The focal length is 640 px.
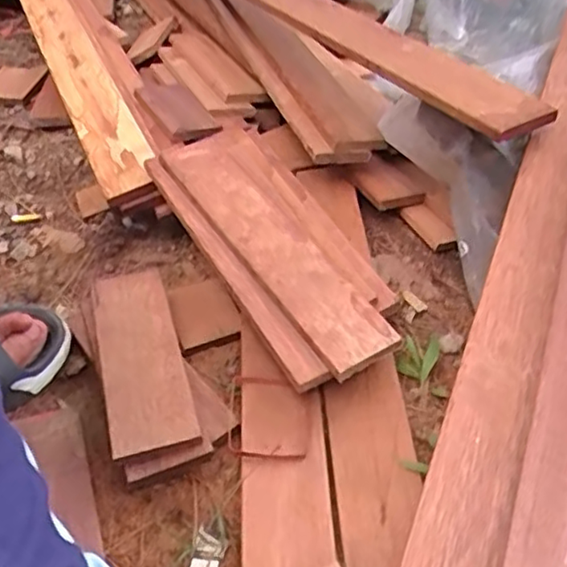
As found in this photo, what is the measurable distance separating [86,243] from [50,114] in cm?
26.2

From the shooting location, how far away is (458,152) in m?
0.571

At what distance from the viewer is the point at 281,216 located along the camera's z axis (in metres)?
0.614

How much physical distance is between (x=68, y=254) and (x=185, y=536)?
345 millimetres

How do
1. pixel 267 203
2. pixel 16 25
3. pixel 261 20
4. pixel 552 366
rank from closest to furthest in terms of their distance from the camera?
pixel 552 366, pixel 267 203, pixel 261 20, pixel 16 25

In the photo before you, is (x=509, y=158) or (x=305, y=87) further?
(x=305, y=87)

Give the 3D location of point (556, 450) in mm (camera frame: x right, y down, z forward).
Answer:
(161, 99, 378)

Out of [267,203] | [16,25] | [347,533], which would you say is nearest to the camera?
[347,533]

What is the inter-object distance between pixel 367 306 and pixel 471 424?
15.2cm

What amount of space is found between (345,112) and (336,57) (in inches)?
7.71

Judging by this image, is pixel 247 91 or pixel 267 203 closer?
pixel 267 203

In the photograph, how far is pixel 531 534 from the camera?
13.96 inches

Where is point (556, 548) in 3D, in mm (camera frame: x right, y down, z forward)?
(147, 142, 347)

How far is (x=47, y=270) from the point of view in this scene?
67.8 cm

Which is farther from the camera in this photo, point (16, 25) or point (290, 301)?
point (16, 25)

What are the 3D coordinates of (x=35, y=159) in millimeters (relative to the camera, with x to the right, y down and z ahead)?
(-314, -158, 818)

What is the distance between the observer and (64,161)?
0.817 meters

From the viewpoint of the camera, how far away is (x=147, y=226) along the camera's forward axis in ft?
2.315

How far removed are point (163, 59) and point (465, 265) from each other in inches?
20.82

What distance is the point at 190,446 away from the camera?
484 mm

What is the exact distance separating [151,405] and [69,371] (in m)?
0.122

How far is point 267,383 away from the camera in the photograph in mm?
548

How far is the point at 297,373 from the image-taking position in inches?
19.97
